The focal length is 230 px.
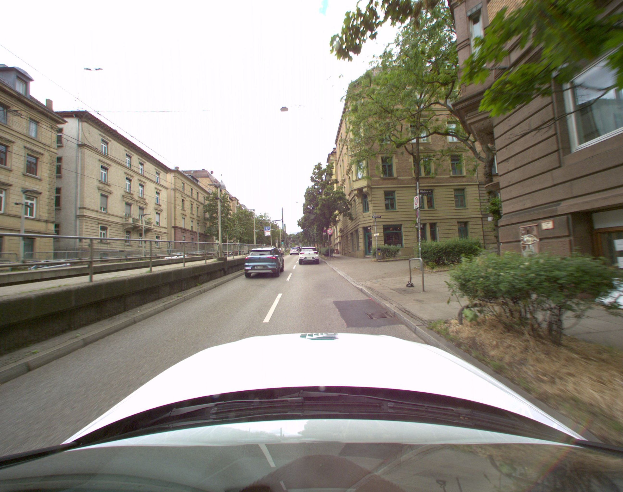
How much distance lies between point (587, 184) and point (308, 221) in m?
21.9

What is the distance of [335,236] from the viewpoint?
4275 cm

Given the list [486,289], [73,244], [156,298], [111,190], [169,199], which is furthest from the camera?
[169,199]

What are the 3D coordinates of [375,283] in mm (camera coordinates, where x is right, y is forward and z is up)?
(2261, 8785, -1432)

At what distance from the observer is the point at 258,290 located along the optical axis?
27.9 ft

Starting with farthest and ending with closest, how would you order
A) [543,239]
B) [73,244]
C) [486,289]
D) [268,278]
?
1. [73,244]
2. [268,278]
3. [543,239]
4. [486,289]

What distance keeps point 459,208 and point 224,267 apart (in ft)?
74.2

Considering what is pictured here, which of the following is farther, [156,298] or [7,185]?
[7,185]

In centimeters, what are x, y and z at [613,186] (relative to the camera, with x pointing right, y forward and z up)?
(551, 431, 107)

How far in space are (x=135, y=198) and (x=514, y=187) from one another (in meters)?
39.8

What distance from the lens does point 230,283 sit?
1018 centimetres

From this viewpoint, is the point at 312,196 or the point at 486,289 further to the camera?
the point at 312,196

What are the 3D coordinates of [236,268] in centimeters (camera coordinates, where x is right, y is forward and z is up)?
(-472, 1381, -142)

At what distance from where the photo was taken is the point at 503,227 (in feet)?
21.5

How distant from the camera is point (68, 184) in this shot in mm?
24458

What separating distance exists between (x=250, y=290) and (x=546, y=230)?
8545 mm

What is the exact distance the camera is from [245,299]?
694 centimetres

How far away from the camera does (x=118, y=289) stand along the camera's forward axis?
505 cm

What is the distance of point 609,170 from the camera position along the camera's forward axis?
434cm

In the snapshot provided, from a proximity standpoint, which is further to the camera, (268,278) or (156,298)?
(268,278)

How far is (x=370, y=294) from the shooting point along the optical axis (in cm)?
683

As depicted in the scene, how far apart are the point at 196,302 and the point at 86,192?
28381 mm

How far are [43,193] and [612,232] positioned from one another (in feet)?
112
